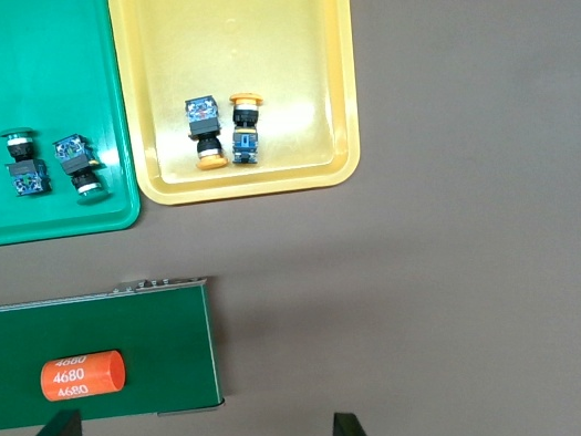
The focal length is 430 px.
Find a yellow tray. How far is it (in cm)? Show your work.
Pixel: (284, 50)
Endpoints: (126, 103), (354, 86)
Size in pixels = √((354 − 126)² + (103 − 86)²) = 229 px
True size ≈ 26.3 cm
Distance = focal length × true size / size in pixels = 430 × 26.3 / 229 = 49.4 cm
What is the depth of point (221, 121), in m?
0.520
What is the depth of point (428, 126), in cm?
51.7
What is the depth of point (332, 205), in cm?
53.7
